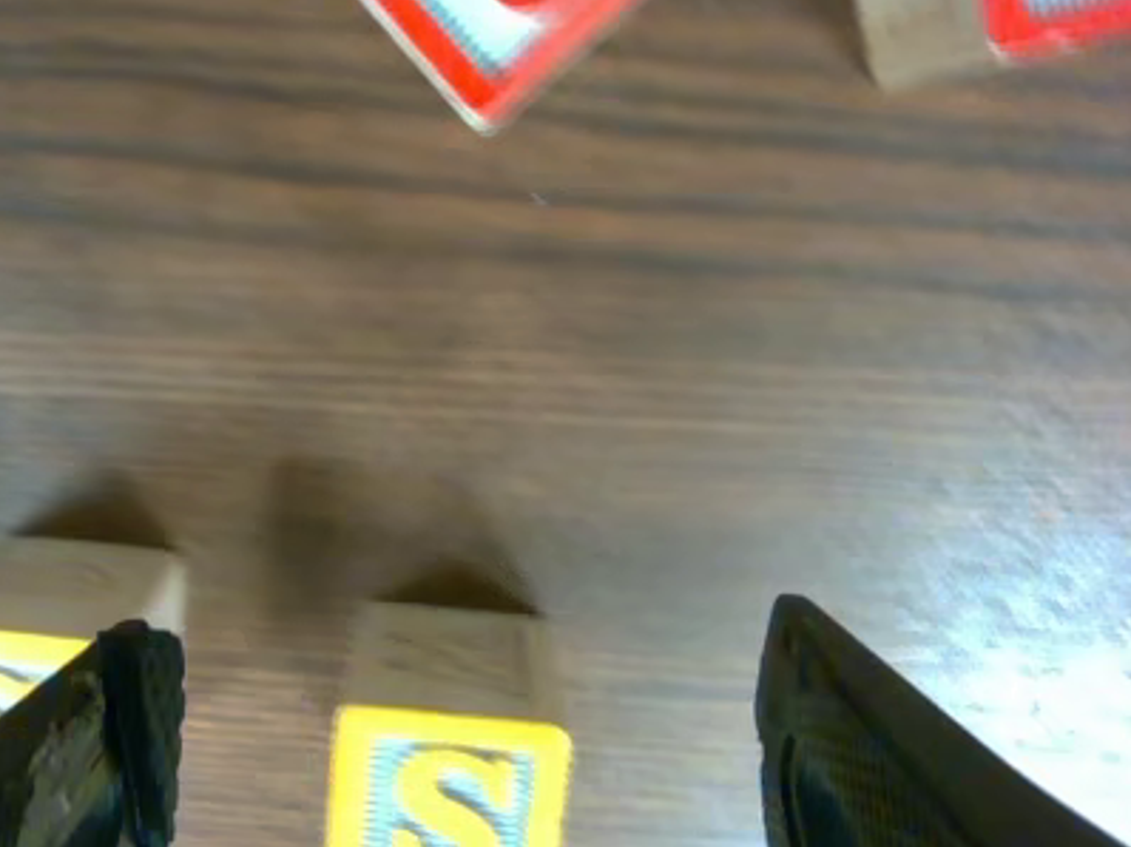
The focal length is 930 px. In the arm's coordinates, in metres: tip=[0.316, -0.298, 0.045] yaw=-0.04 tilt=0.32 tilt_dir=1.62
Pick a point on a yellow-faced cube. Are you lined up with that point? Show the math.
Yellow-faced cube: at (453, 740)
Going straight down, the gripper lands at: (443, 512)
Error right in the picture ≈ 0.002 m
Error up in the picture ≈ -0.022 m
Picture right, in the arm's axes = (cos(yaw), sin(yaw)) = (cos(-0.04), sin(-0.04)) = (0.999, -0.040)
Picture up, in the arm's axes = (-sin(yaw), cos(yaw)) = (0.040, 0.999)
Move = error right * picture right + error up * picture up = 0.002 * (0.999, -0.040) + (-0.022) * (0.040, 0.999) = (0.001, -0.022) m
New position = tip + move = (0.316, -0.298) + (0.001, -0.022) = (0.317, -0.320) m
Length of the move = sqrt(0.001^2 + (-0.022)^2) = 0.022 m
Lined up (within 0.02 m)? 0.022 >= 0.02, so no
